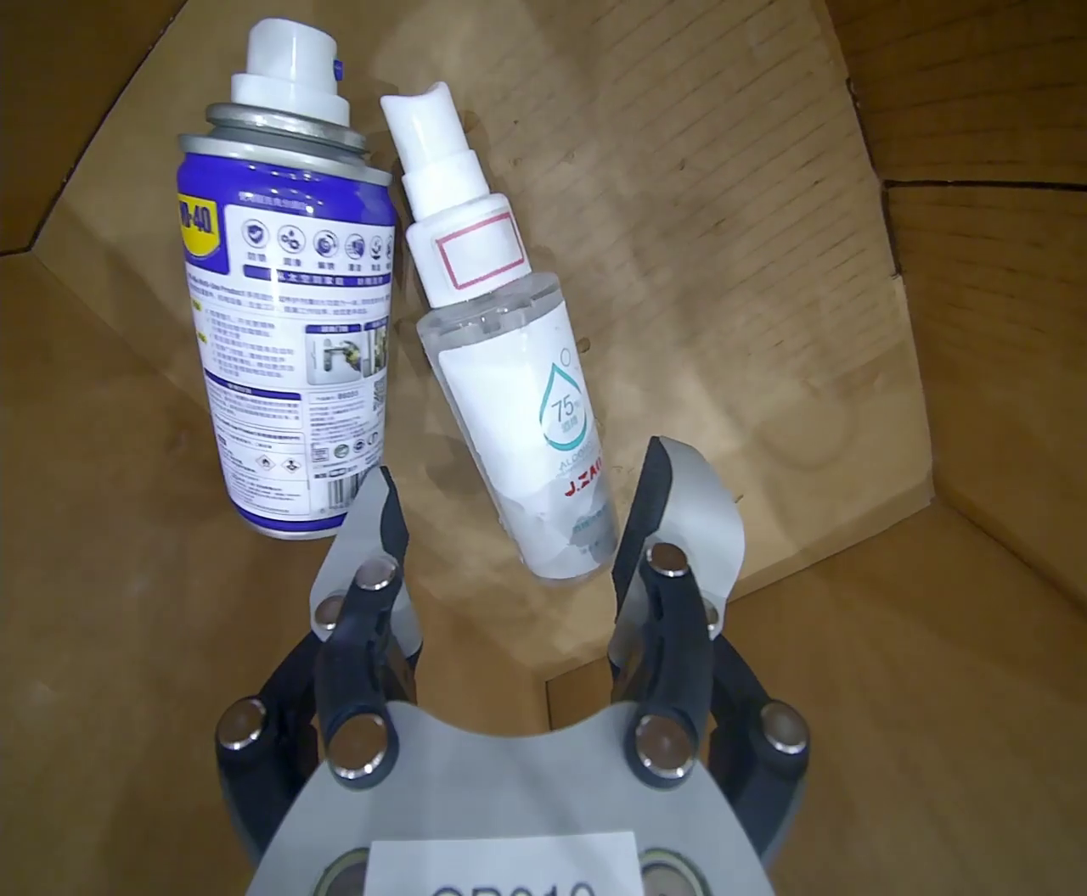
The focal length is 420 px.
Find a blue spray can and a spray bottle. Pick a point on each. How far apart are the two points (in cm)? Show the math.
Blue spray can: at (287, 340), depth ≈ 9.2 cm
Spray bottle: at (509, 372), depth ≈ 9.9 cm
Gap across the image ≈ 5.0 cm
Depth gap = 9.9 - 9.2 = 0.7 cm
Total distance = √(gap across the image² + depth gap²) = √(5.0² + 0.7²) = 5.0 cm
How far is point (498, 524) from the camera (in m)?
0.175
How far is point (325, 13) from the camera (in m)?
0.091
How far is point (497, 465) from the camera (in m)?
0.114
